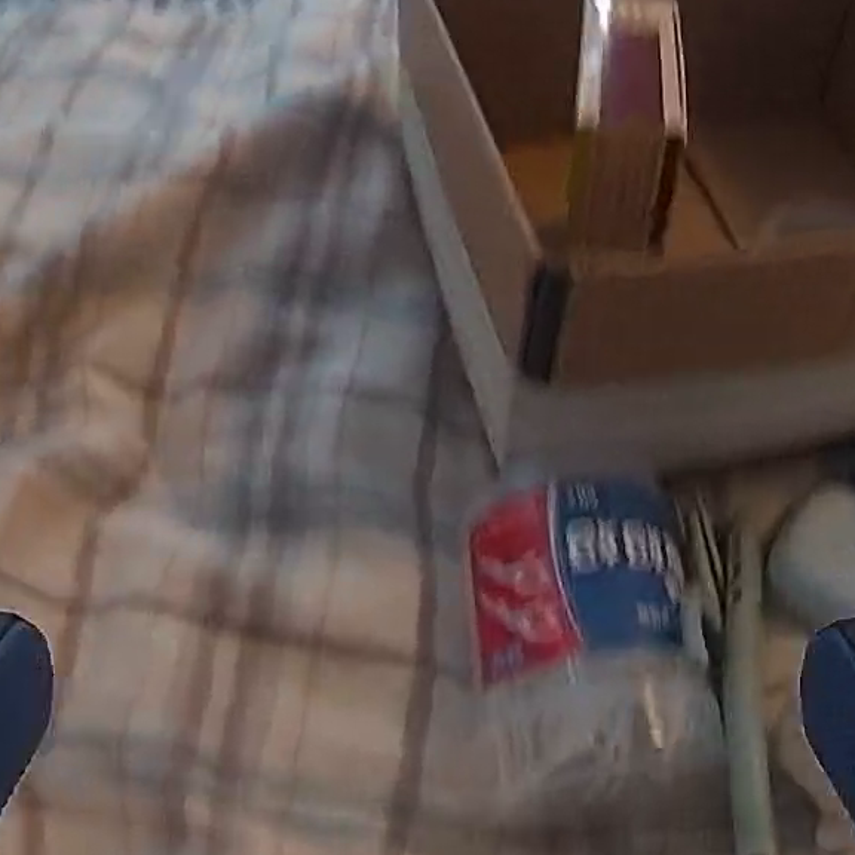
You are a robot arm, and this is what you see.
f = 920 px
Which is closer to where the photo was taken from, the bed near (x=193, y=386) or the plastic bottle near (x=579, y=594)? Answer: plastic bottle
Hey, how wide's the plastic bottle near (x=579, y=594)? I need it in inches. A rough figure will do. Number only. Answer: 2
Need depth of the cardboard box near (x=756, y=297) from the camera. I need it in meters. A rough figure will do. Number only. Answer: 0.21
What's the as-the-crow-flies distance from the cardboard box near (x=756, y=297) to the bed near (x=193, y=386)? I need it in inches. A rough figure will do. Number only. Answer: 7
